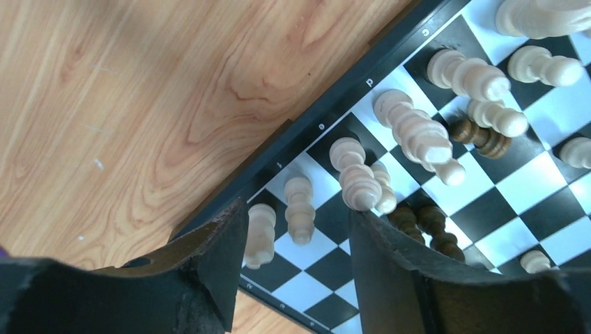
Input: Would the dark pawn at [491, 142] remain out ahead of the end effector after it moves 0.01 m forward? Return a boolean.
Output: True
Input: Would the hand remain short of the board at [518, 208] following a 0.031 m forward move along its axis? Return a boolean.
Output: False
Input: Do we move right or left to line up with the board at [518, 208]?
Output: Right.
Input: What's the left-right separation from the fingertips to the dark pawn at [491, 142] in m?
Output: Right 0.095 m.
